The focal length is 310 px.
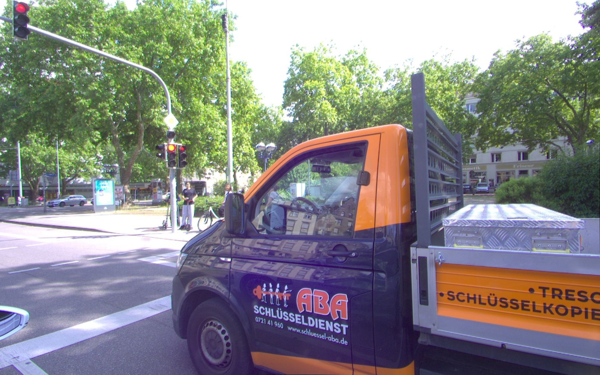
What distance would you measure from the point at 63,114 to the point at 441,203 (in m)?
27.0

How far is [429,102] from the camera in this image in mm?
1533

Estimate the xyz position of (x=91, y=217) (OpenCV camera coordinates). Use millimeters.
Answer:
(-12583, 1380, 18461)

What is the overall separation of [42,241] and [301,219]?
11400mm

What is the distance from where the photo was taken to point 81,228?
45.2ft

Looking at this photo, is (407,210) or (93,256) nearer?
(407,210)

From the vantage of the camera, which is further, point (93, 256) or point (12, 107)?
point (12, 107)

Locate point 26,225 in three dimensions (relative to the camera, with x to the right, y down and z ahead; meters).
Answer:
(-15.04, 1.69, 16.84)

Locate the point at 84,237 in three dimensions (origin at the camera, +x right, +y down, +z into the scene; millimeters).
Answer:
(-7594, 1496, 10787)

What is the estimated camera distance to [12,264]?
6.76 metres

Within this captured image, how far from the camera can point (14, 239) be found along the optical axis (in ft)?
35.1

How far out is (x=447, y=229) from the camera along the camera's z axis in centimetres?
308

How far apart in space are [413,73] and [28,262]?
28.9ft

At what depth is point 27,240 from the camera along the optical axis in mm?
10337

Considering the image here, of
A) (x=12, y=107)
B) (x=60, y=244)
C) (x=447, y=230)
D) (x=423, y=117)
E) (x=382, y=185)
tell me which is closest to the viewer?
(x=423, y=117)

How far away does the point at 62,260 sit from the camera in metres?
7.11

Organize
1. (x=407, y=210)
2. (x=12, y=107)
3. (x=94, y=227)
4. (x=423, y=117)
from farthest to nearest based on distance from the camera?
(x=12, y=107), (x=94, y=227), (x=407, y=210), (x=423, y=117)

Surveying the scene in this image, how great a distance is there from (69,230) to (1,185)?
65.7 meters

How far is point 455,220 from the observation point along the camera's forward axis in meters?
1.60

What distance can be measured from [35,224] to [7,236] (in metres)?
6.26

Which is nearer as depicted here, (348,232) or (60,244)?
(348,232)

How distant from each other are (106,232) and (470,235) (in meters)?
13.3

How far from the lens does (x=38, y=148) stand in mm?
46713
